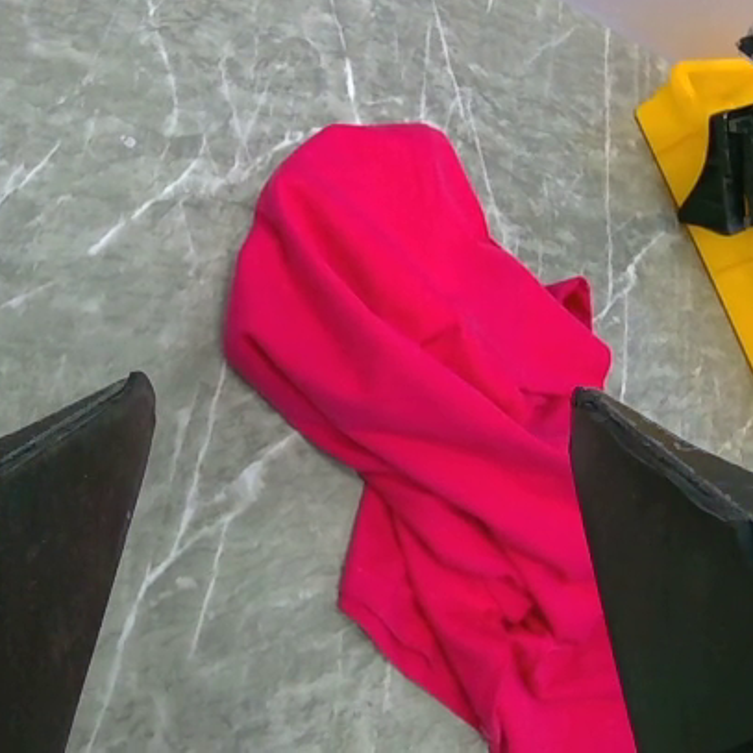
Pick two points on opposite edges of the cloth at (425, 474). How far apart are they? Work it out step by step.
True size ≈ 31.6 cm
Edges: (404, 126), (439, 698)
Size in pixels = √((439 − 404)² + (698 − 126)²) = 573 px
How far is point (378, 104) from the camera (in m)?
0.482
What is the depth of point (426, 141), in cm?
43.8
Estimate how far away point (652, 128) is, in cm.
67.6
